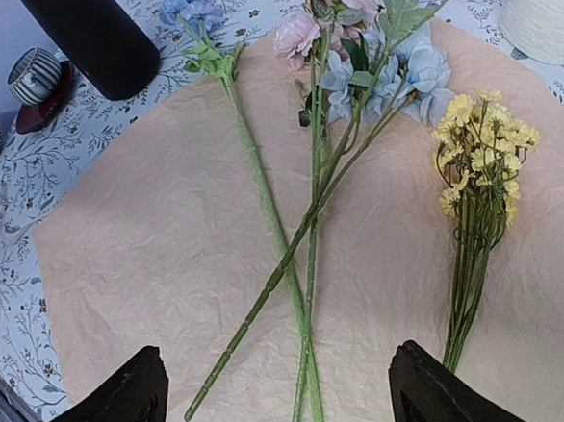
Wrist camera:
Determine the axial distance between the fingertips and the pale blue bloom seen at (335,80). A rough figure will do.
21 centimeters

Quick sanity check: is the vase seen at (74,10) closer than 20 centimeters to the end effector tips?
no

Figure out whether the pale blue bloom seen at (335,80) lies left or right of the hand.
right

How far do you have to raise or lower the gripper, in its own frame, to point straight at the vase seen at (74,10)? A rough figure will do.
15 centimeters up

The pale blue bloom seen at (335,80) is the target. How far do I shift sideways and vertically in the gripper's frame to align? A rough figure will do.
5 centimeters right, 6 centimeters up

